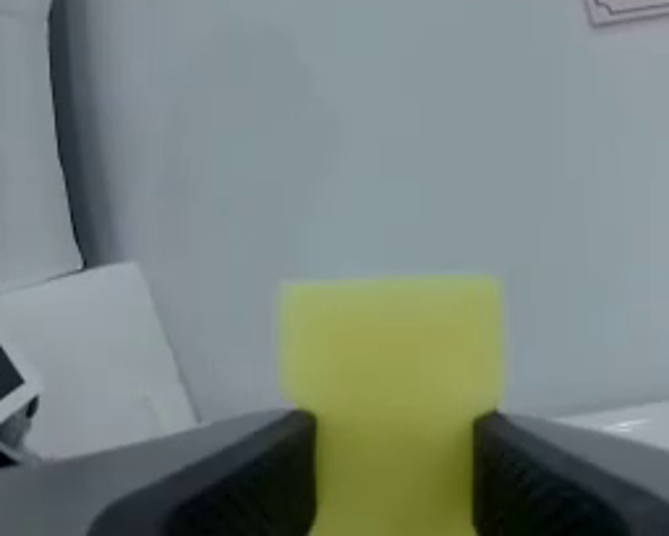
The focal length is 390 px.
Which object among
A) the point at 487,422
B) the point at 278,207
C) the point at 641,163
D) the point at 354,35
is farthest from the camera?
the point at 278,207

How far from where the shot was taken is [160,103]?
1.573ft

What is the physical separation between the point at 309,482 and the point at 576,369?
0.339 m

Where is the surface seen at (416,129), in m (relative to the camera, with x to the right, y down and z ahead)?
(0.078, -0.134, 0.360)

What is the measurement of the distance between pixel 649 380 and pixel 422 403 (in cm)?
35.4

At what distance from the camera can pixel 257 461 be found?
0.292 ft

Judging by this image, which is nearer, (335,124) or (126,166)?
(335,124)

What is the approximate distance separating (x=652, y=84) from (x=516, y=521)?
0.371 m

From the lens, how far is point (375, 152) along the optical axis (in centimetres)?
38.2

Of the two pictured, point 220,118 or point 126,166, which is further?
point 126,166

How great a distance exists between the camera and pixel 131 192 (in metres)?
0.529

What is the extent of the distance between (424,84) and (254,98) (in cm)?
19.5

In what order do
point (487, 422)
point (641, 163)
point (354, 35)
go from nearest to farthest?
point (487, 422)
point (641, 163)
point (354, 35)

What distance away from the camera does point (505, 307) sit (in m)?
0.361

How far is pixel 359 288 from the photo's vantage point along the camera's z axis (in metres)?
0.114

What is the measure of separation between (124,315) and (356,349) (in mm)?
451

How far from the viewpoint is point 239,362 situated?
50.4cm

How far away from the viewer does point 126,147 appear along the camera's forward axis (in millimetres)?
519

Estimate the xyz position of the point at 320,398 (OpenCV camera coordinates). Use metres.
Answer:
(-0.005, 0.038, 0.114)

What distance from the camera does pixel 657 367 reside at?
0.307 metres

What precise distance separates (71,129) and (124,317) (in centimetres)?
33.9

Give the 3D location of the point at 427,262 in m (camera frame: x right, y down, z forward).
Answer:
(0.092, -0.004, 0.386)
